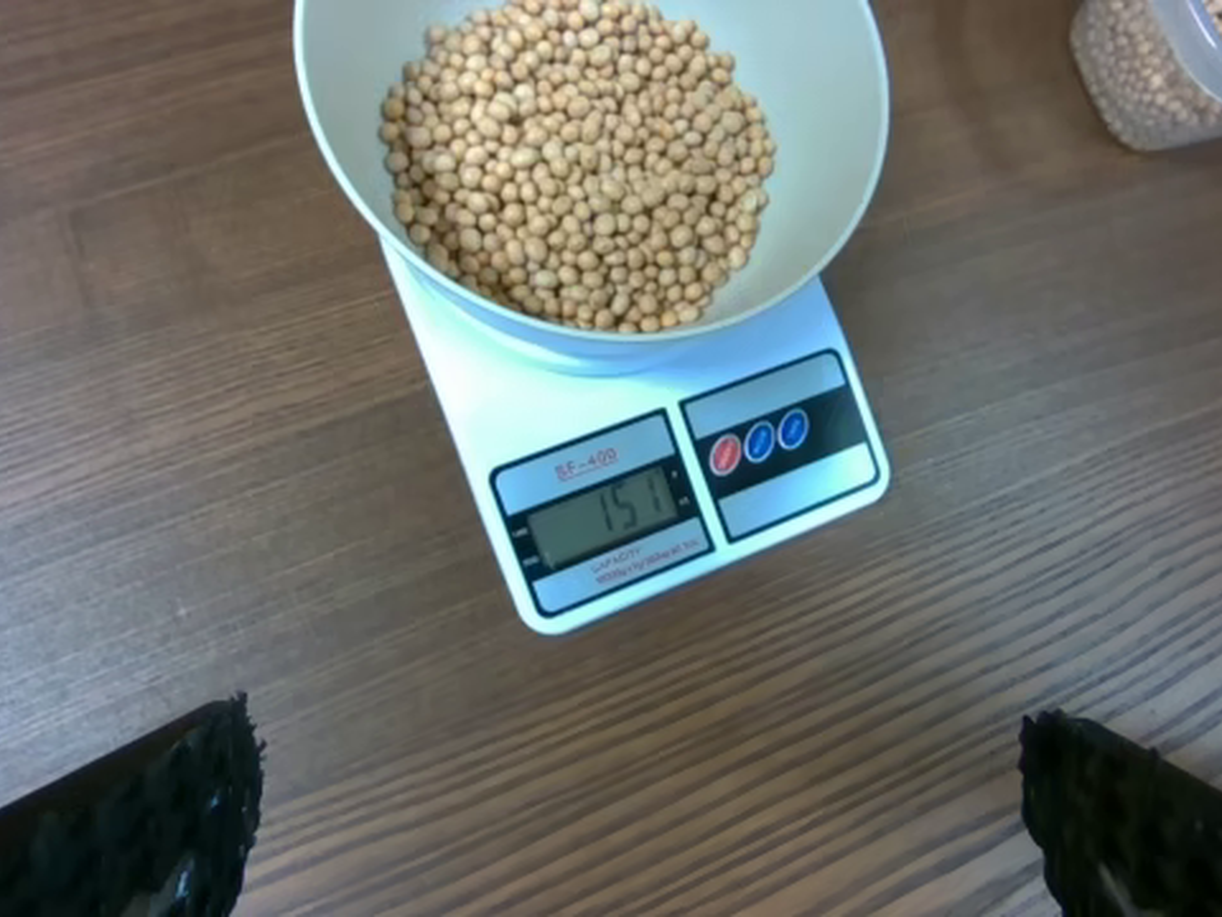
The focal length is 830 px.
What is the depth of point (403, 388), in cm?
30.5
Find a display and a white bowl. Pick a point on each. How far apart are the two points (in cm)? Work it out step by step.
Display: pixel (622, 508), depth ≈ 29.9 cm
White bowl: pixel (803, 42), depth ≈ 27.5 cm
Offset across the image ≈ 16.9 cm
Depth offset = 29.9 - 27.5 = 2.4 cm
Straight-line distance = sqrt(offset across the image^2 + depth offset^2) = sqrt(16.9^2 + 2.4^2) = 17.1 cm
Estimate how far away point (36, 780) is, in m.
0.26
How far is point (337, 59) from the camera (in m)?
0.23
